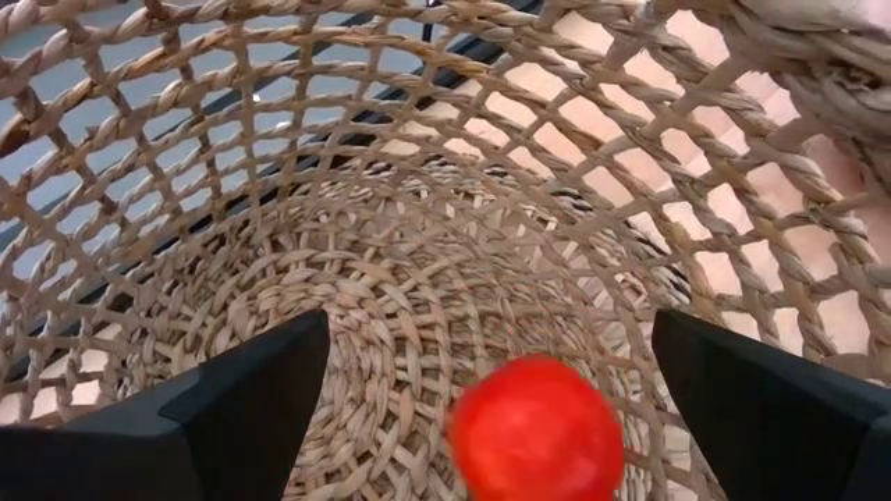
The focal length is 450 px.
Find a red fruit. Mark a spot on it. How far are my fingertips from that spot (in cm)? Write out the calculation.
Where the fingertips would meet: pixel (490, 333), depth ≈ 11.0 cm
Red fruit: pixel (538, 430), depth ≈ 17.5 cm
Ahead = object depth − fingertip depth = 17.5 − 11.0 = 6.5 cm
Right of the fingertips ≈ 2.4 cm
Down from the fingertips ≈ 4.9 cm
Total distance = √(ahead² + right² + down²) = √(6.5² + 2.4² + 4.9²) = 8.5 cm
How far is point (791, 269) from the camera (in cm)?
13.6
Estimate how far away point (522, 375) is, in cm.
20.7
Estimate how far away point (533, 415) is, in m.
0.18
